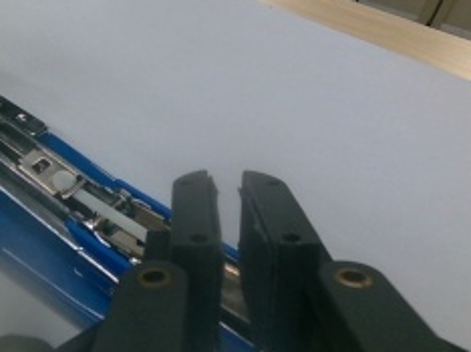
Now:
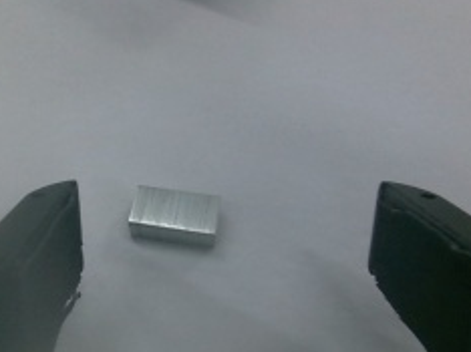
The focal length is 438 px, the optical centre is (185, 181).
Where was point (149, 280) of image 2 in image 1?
out of view
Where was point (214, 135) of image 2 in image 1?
out of view
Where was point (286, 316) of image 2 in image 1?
out of view
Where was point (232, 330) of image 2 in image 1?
out of view
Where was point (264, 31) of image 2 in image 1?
out of view
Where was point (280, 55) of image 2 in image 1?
out of view
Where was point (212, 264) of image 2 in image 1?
out of view
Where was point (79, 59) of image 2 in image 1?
out of view
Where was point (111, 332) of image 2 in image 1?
out of view
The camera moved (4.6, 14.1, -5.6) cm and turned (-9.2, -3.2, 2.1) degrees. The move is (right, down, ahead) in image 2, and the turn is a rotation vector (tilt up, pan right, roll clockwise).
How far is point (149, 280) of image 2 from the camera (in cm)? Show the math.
Match in image 1: out of view, so can't triangulate
Estimated depth ~ 11.9 cm
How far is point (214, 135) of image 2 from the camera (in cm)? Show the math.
Match in image 1: out of view, so can't triangulate
Estimated depth ~ 14.6 cm
